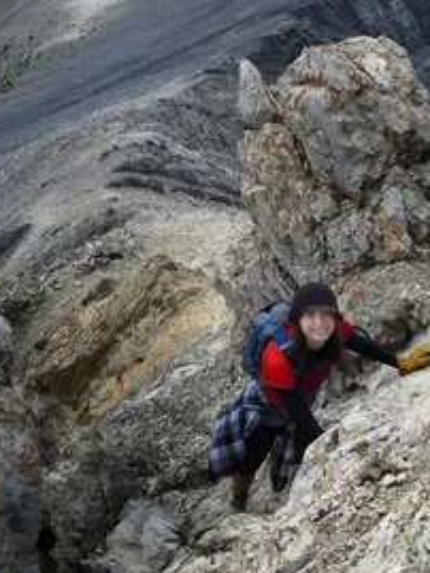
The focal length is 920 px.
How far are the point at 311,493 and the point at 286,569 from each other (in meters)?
0.71

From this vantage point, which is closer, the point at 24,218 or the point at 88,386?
the point at 88,386

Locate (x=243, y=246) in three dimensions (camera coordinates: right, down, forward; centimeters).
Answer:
(43, -58, 1352)

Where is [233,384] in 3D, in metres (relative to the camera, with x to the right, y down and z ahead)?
(0.25, 1.34, 12.48)

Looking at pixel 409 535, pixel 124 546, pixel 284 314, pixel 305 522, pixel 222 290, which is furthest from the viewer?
pixel 222 290

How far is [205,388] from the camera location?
12807 mm

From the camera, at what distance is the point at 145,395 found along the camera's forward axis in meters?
13.7

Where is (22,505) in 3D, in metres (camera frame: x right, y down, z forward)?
(-1.83, 2.10, 8.77)

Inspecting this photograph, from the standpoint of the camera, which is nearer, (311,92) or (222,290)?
(311,92)

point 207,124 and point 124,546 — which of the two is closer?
point 124,546

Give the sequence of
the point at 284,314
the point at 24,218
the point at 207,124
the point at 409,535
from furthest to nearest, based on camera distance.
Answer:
1. the point at 207,124
2. the point at 24,218
3. the point at 284,314
4. the point at 409,535

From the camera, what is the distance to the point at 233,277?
1323 centimetres

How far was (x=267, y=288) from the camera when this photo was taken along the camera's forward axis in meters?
12.3

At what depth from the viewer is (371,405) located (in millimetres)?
7355

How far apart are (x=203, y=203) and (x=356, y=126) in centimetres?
1263

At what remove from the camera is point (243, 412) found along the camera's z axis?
27.2 feet

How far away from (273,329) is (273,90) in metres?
5.27

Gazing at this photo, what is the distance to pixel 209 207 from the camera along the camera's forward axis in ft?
74.3

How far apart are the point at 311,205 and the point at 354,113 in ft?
3.88

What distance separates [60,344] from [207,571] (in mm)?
9595

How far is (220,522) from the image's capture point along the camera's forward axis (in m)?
8.27

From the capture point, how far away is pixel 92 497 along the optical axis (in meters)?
9.94

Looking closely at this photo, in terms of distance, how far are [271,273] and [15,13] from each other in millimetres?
54840
